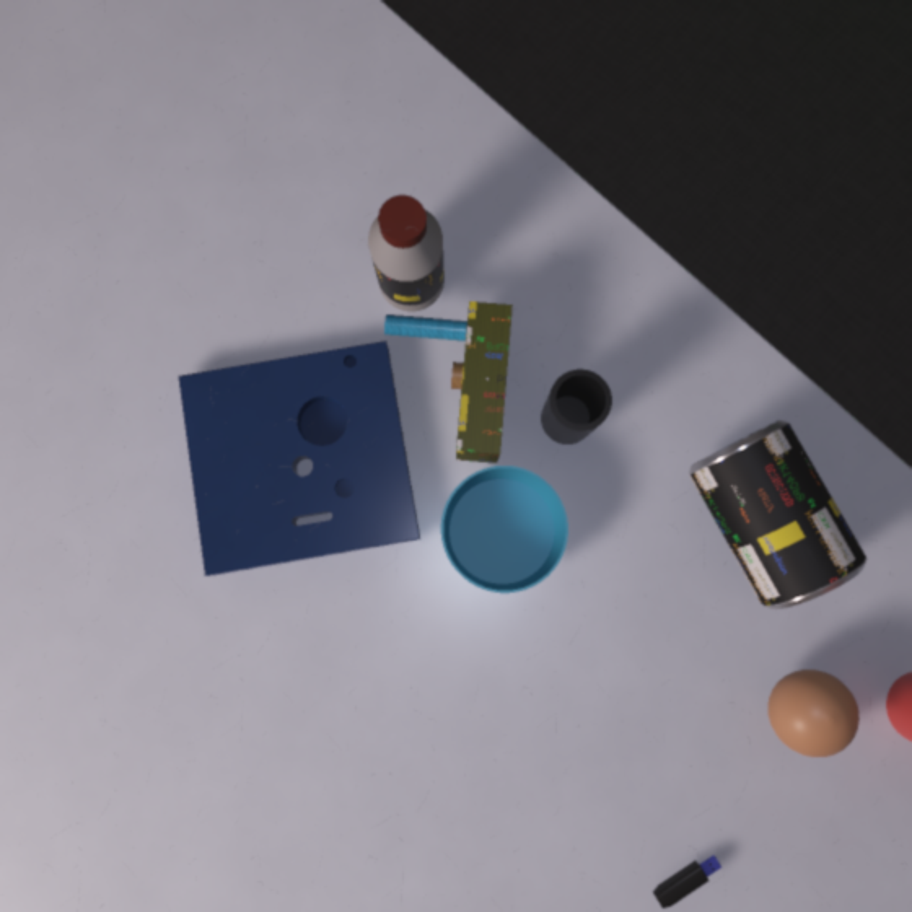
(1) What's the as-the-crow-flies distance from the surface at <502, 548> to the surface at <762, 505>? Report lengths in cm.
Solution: 17.9
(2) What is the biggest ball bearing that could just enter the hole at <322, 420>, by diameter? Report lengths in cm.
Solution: 3.6
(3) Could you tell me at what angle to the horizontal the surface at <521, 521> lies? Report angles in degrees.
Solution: 0
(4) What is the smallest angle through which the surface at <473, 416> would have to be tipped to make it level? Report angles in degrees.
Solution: 0
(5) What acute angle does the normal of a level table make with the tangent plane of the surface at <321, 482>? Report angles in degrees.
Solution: 90
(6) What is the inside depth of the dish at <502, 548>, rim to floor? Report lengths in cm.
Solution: 3.4
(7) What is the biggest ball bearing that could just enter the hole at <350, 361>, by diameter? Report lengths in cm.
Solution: 1.0
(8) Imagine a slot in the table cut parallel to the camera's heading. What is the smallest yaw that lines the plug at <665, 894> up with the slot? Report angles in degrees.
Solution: 58
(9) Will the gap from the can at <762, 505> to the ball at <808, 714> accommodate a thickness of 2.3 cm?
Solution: Yes.
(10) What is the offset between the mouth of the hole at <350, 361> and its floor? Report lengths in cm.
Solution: 0.7
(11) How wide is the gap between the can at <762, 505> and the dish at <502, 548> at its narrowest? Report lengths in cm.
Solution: 9.0
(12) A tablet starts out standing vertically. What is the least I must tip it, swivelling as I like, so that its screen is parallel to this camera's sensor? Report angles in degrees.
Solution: 82
